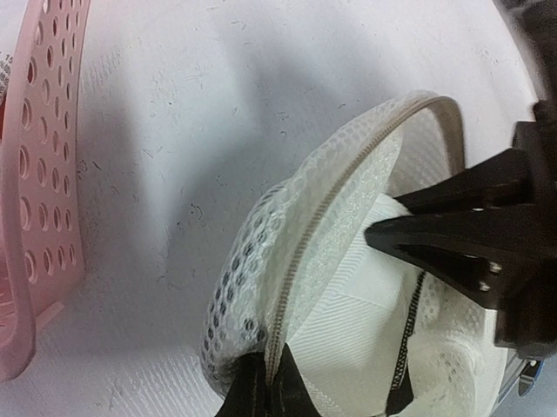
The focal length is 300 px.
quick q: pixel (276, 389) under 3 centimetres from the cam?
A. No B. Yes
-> A
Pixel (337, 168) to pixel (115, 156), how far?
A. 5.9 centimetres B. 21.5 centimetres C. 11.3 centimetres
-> C
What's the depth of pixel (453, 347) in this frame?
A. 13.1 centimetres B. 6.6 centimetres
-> A
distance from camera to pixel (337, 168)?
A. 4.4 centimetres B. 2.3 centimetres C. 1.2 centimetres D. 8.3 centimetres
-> D
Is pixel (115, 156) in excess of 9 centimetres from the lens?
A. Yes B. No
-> A
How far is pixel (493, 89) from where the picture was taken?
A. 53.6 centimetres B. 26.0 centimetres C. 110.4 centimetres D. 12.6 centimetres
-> B
